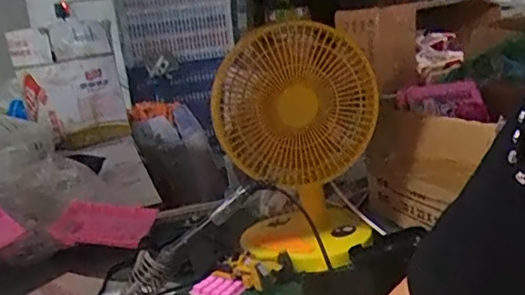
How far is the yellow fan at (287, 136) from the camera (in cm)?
76.8
